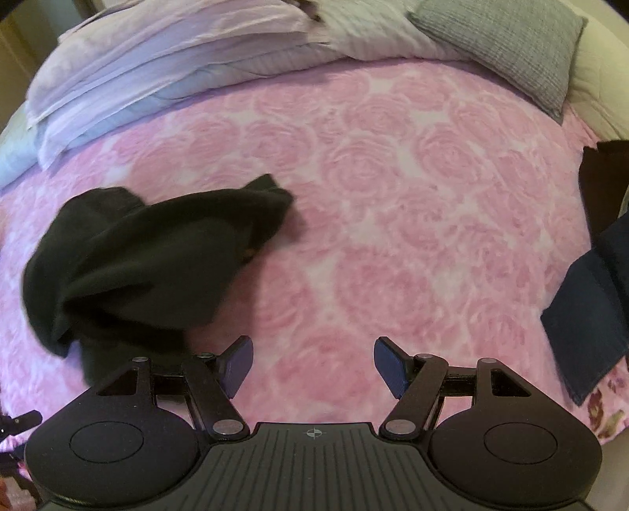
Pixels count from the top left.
Q1. How far off is point x=293, y=360 from the pants at pixel x=157, y=256? Reply in plain English.
A1. The actual distance between the pants at pixel x=157, y=256 and point x=293, y=360 is close to 7.1 inches.

Q2. Could you estimate how far the pants at pixel x=157, y=256 is from the camera? Reply in plain English.
A2. Along the camera's viewing axis, the pants at pixel x=157, y=256 is 9.5 inches out.

Q3. I'd like to know which is nearer the camera: point x=466, y=251 or point x=363, y=384. Reply in plain English.
A3. Of the two, point x=466, y=251 and point x=363, y=384, the one nearest the camera is point x=363, y=384.

